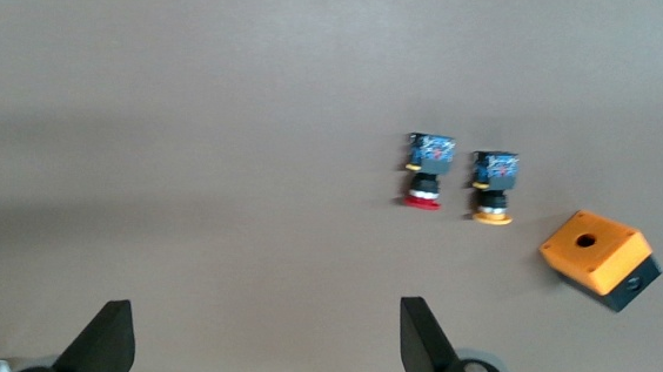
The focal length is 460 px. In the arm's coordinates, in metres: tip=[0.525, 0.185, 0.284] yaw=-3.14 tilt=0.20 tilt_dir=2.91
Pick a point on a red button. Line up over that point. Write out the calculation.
Red button: at (426, 169)
Where the gripper would land: (226, 158)
Offset right in the picture ≈ 0.198 m
Offset up in the picture ≈ -0.018 m
Picture right, in the arm's axes = (cos(yaw), sin(yaw)) = (cos(-3.14), sin(-3.14)) = (-1.000, -0.002)
Picture up, in the arm's axes = (-sin(yaw), cos(yaw)) = (0.002, -1.000)
Move = offset right · picture right + offset up · picture up = 0.198 · (-1.000, -0.002) + (-0.018) · (0.002, -1.000) = (-0.198, 0.018) m
Target = tip + move = (0.525, 0.185) + (-0.198, 0.018) = (0.327, 0.203) m
Length of the move = √((-0.198)² + 0.018²) = 0.199 m
Lined up already (within 0.02 m)? 0.199 ≥ 0.02, so no
